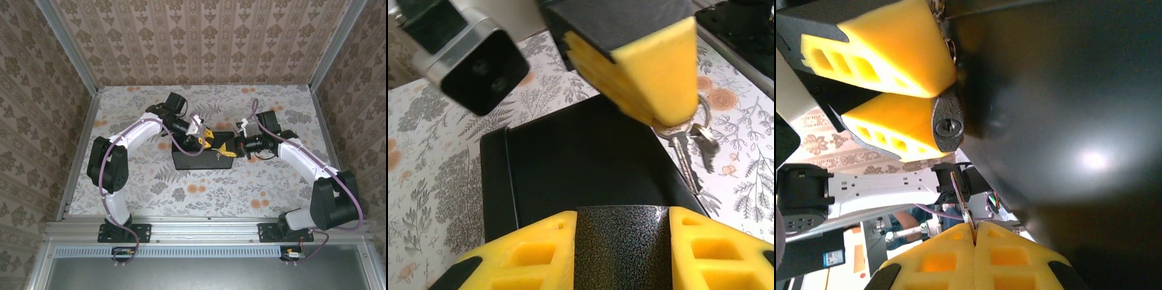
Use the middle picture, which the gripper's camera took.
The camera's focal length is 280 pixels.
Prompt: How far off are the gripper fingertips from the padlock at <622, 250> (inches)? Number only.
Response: 0.5

